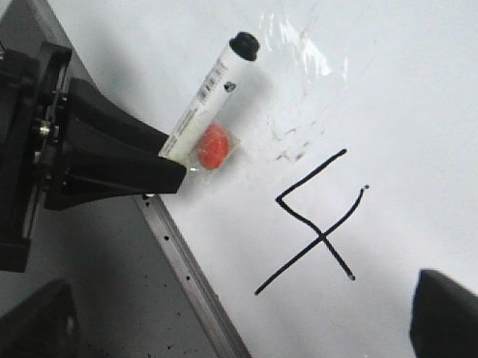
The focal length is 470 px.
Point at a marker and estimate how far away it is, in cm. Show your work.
Location: (224, 76)
Edge pixels: (170, 159), (252, 35)
Apparent size = sqrt((252 - 170)**2 + (159 - 35)**2) = 149 px
Actual size ~ 8.2 cm
Distance = focal length * actual size / apparent size = 470 * 8.2 / 149 = 25.9 cm
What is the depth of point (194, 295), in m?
0.306
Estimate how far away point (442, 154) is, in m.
0.222
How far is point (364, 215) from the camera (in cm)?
24.4
